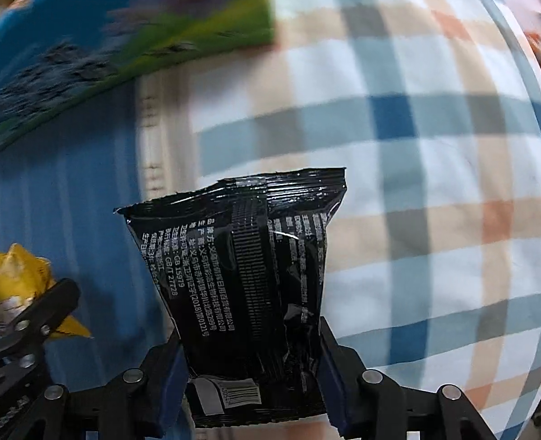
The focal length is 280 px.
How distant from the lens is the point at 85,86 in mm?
153

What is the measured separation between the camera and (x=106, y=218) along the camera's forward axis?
169mm

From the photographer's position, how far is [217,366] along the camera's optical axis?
0.314 ft

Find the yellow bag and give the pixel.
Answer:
(10, 287)

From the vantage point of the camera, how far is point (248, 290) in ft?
0.288

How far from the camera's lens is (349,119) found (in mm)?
145

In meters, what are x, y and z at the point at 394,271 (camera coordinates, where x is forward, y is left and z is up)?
(0.146, -0.070, -0.028)

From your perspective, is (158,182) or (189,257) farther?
(158,182)

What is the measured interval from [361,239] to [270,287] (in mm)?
79

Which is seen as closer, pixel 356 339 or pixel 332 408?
pixel 332 408

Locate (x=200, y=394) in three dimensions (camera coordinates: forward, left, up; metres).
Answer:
(0.100, 0.029, -0.073)

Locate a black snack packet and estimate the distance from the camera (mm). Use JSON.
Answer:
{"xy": [249, 278], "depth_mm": 87}

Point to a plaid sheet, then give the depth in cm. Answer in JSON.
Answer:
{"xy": [411, 134], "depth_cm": 14.0}

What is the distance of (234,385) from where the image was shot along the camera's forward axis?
0.323 ft

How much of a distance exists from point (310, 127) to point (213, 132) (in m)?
0.056

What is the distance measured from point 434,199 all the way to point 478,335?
0.098 meters

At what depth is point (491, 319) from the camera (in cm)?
13.5

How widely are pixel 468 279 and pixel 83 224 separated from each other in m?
0.264

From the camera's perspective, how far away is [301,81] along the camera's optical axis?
0.486 feet

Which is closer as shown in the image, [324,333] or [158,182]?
[324,333]
